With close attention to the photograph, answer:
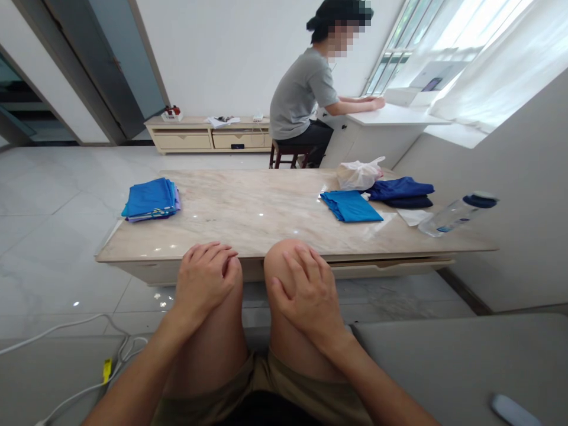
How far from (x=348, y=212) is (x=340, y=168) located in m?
0.288

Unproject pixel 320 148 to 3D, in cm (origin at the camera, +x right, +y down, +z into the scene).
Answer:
(27.1, -66.6, 150.3)

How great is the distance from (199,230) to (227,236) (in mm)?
108

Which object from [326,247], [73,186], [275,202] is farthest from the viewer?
[73,186]

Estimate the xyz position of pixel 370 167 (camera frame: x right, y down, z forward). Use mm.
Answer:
(359, -262, 875)

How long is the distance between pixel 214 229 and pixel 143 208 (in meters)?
0.287

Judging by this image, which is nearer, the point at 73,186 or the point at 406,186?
the point at 406,186

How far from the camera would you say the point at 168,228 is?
24.26 inches

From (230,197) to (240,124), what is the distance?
157.9 centimetres

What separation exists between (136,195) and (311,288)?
2.465 feet

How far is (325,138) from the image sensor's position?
1.423 m

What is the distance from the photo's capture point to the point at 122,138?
86.75 inches

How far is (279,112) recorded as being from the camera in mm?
1186

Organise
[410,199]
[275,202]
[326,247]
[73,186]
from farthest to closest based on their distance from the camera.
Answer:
[73,186], [410,199], [275,202], [326,247]

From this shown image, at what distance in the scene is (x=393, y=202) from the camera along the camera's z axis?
0.885 meters

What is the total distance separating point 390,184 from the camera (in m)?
0.943

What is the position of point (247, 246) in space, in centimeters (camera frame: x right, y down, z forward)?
(-12.3, 14.7, 60.0)

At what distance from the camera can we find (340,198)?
852 millimetres

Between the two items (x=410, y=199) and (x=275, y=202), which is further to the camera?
(x=410, y=199)

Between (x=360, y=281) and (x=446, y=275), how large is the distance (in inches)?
17.07

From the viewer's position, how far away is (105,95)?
1812 mm

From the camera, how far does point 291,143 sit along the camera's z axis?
1.358 m
